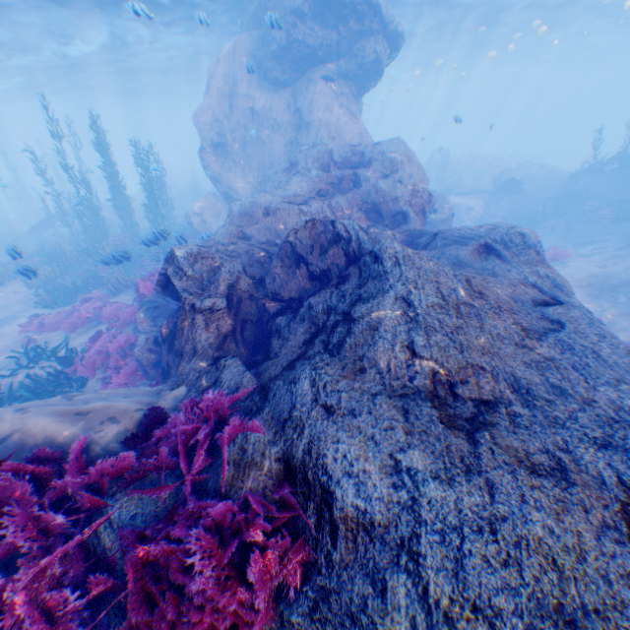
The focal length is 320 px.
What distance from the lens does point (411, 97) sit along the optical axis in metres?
75.4

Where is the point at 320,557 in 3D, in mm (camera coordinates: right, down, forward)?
(44, 1962, 2547)

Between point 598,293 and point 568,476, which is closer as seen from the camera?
point 568,476

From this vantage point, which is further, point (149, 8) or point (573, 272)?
point (149, 8)

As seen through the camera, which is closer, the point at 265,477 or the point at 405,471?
the point at 405,471

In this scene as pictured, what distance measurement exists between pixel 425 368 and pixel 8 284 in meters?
22.1

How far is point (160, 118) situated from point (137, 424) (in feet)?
266

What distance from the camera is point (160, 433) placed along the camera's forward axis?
3545 mm

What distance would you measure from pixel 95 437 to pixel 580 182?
1173 inches

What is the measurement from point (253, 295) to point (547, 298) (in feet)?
17.0

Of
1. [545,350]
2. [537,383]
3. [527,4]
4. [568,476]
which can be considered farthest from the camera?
[527,4]

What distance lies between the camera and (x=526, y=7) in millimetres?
22906

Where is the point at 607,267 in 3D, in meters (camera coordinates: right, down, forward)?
(11.55, -1.88, 12.42)

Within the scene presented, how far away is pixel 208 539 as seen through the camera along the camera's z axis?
2412 millimetres

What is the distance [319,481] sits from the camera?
9.29ft

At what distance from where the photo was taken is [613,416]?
312 cm

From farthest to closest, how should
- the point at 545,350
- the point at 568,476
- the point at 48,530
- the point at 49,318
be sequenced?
the point at 49,318, the point at 545,350, the point at 48,530, the point at 568,476

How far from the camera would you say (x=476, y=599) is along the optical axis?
2.07m

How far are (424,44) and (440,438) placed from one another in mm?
39400

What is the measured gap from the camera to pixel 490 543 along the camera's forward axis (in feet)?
7.25

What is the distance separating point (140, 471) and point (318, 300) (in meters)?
3.50

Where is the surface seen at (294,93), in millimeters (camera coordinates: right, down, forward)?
(-1055, -11605, 16469)

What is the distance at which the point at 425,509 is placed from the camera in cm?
239
